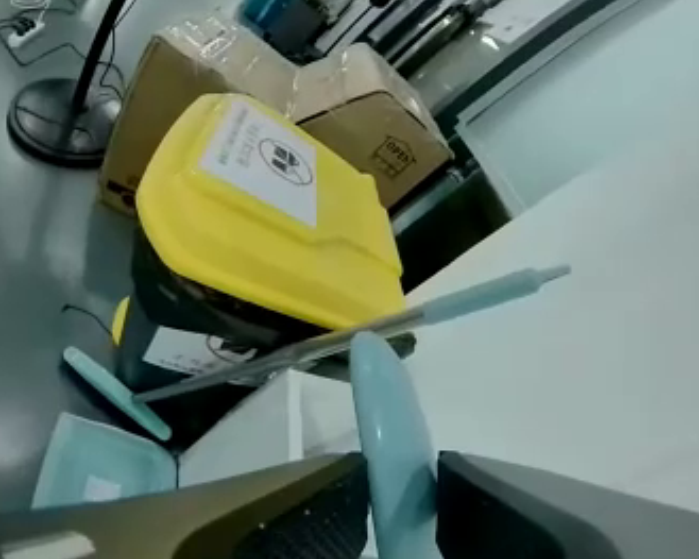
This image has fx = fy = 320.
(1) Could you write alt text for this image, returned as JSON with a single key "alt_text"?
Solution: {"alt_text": "Tilted view from a gripper holding a pale blue object, with a yellow-lidded bin and taped cardboard boxes behind it."}
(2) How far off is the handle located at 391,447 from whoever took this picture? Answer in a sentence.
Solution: I'd say 9.5 cm.
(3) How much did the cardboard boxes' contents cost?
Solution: The photo doesn't show what the contents cost, so I can't tell.
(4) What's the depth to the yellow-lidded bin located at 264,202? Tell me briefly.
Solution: Close to 36.1 cm.
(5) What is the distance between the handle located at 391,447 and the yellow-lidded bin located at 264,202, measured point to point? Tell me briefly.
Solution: Around 32.0 cm, point to point.
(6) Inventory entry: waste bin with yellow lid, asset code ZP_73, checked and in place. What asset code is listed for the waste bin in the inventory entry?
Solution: ZP_73
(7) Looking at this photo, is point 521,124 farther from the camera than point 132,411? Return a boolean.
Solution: True
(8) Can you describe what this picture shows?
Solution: A gripper holds a smooth pale blue object near a white surface, with a yellow-lidded bin, cardboard boxes, a long-handled tool and a light blue dustpan-like item beyond it on a grey floor.
